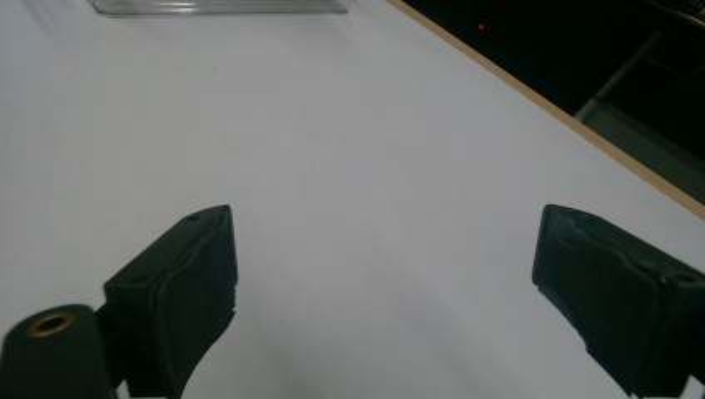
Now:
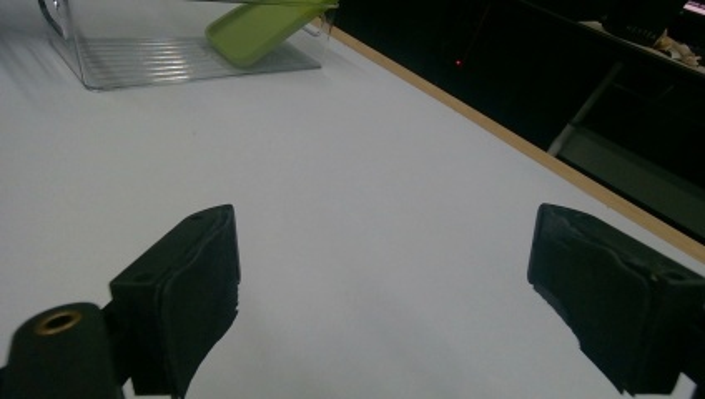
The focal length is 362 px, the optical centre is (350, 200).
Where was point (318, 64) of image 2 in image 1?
[344, 8]
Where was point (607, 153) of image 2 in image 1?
[628, 131]
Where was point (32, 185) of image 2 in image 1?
[43, 110]
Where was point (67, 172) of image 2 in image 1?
[80, 99]
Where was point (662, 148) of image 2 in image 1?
[687, 129]
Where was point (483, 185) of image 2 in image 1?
[515, 147]
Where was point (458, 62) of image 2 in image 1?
[481, 26]
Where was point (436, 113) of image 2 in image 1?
[467, 70]
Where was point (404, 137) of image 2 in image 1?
[435, 91]
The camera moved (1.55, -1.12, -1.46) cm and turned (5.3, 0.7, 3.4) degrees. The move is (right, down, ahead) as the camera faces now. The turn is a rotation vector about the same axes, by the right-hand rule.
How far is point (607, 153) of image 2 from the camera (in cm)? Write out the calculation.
Match in image 1: (628, 131)
Lens distortion: small
Without the rotation = (628, 131) rotated by (-5.3, -0.7, -3.4) degrees = (613, 150)
Disparity in x = 613 − 607 = 6 px, too small to triangulate
Estimated depth ≈ 145.4 cm
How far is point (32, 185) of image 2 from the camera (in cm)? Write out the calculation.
Match in image 1: (43, 110)
Lens distortion: small
Without the rotation = (43, 110) rotated by (-5.3, -0.7, -3.4) degrees = (37, 162)
Disparity in y = 162 − 185 = -23 px
Pixels from centre = 162 − 200 = -38 px
Depth = (focal length × move down − pixels from centre × move ahead) ÷ disparity = (362 × (-1.12) − (-38) × (-1.46)) ÷ (-23) = (-405.44 − 55.48) ÷ (-23) = -460.92 ÷ (-23) = 20.0 cm
